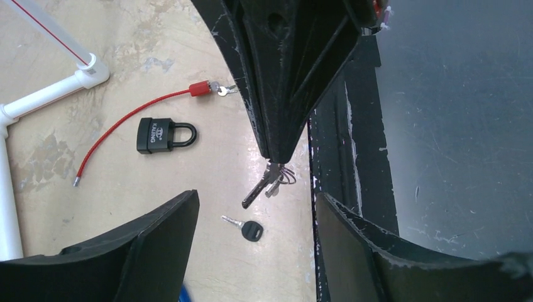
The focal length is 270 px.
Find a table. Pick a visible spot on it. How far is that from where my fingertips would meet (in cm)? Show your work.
Where the fingertips would meet: pixel (256, 197), depth ~ 14.8 cm
Table: pixel (157, 182), depth ~ 41.4 cm
Forward = object depth - fingertip depth = 41.4 - 14.8 = 26.6 cm
Right of the fingertips ~ -16.6 cm
Down from the fingertips ~ 2.1 cm
Straight-line distance = sqrt(forward**2 + right**2 + down**2) = sqrt(26.6**2 + (-16.6)**2 + 2.1**2) = 31.4 cm
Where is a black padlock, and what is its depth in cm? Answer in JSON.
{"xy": [157, 136], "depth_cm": 41.2}
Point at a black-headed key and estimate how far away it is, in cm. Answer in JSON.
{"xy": [251, 230], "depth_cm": 37.3}
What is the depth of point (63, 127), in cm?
46.0
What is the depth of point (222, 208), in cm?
39.3
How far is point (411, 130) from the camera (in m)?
0.404
